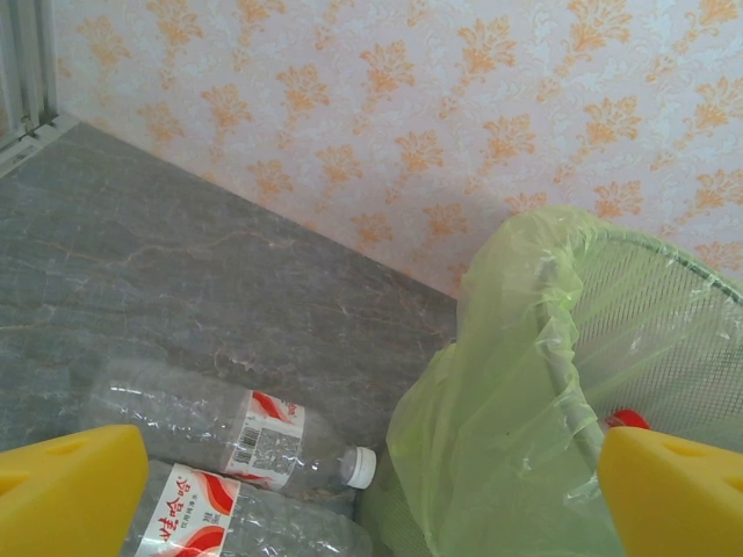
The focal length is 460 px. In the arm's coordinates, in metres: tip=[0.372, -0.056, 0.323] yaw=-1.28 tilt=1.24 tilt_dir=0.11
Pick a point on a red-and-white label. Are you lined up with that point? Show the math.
Red-and-white label: pixel (189, 522)
Spot straight below the gripper: below the picture
Gap right in the picture: about -0.005 m
Gap up in the picture: about 0.042 m
Picture right, in the arm's axes = (cos(yaw), sin(yaw)) = (cos(-1.28), sin(-1.28)) = (0.287, -0.958)
Picture up, in the arm's axes = (-sin(yaw), cos(yaw)) = (0.958, 0.287)
Move = gap right * picture right + gap up * picture up = -0.005 * (0.287, -0.958) + 0.042 * (0.958, 0.287) = (0.039, 0.017) m
Target = tip + move = (0.372, -0.056) + (0.039, 0.017) = (0.411, -0.039) m
Length of the move = sqrt(0.039^2 + 0.017^2) = 0.043 m
Lined up (within 0.02 m)? 0.043 >= 0.02, so no
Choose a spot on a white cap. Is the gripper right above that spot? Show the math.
White cap: pixel (365, 469)
Spot straight below the gripper: below the picture
Gap right in the picture: about 0.123 m
Gap up in the picture: about 0.101 m
Picture right, in the arm's axes = (cos(yaw), sin(yaw)) = (cos(-1.28), sin(-1.28)) = (0.287, -0.958)
Picture up, in the arm's axes = (-sin(yaw), cos(yaw)) = (0.958, 0.287)
Move = gap right * picture right + gap up * picture up = 0.123 * (0.287, -0.958) + 0.101 * (0.958, 0.287) = (0.132, -0.089) m
Target = tip + move = (0.372, -0.056) + (0.132, -0.089) = (0.504, -0.145) m
Length of the move = sqrt(0.132^2 + (-0.089)^2) = 0.159 m
Lined up (within 0.02 m)? 0.159 >= 0.02, so no
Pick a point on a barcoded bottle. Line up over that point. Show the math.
Barcoded bottle: pixel (202, 422)
Spot straight below the gripper: below the picture
Gap right in the picture: about -0.013 m
Gap up in the picture: about 0.108 m
Picture right, in the arm's axes = (cos(yaw), sin(yaw)) = (cos(-1.28), sin(-1.28)) = (0.287, -0.958)
Picture up, in the arm's axes = (-sin(yaw), cos(yaw)) = (0.958, 0.287)
Move = gap right * picture right + gap up * picture up = -0.013 * (0.287, -0.958) + 0.108 * (0.958, 0.287) = (0.100, 0.043) m
Target = tip + move = (0.372, -0.056) + (0.100, 0.043) = (0.472, -0.013) m
Length of the move = sqrt(0.100^2 + 0.043^2) = 0.109 m
Already lined up (within 0.02 m)? 0.109 >= 0.02, so no
